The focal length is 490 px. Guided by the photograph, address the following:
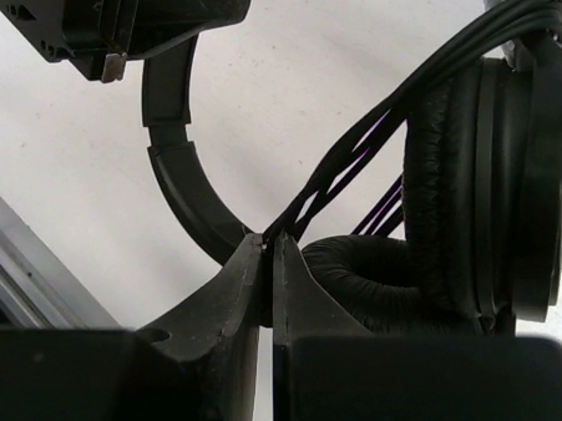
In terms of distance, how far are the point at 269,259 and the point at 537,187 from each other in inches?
2.63

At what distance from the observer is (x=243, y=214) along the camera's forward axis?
39.4 centimetres

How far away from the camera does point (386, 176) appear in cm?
38.4

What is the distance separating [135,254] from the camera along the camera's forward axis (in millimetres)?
400

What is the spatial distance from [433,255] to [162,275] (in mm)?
298

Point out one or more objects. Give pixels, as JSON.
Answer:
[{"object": "cord", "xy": [390, 125]}]

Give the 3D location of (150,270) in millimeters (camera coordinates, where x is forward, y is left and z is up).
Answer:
(393, 104, -48)

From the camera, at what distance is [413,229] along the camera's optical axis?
0.13 meters

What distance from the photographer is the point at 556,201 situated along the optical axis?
11.0 cm

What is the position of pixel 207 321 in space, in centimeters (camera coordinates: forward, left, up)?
(8.4, 1.2, -1.9)

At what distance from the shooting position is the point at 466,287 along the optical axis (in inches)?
4.88

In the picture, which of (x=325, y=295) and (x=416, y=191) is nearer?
(x=325, y=295)

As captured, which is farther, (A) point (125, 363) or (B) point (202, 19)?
(B) point (202, 19)

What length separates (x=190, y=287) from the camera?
15.04 inches

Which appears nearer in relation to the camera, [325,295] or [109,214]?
[325,295]

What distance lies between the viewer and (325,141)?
0.40 meters

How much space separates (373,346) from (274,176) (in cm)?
36.9

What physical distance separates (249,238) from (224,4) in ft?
0.34
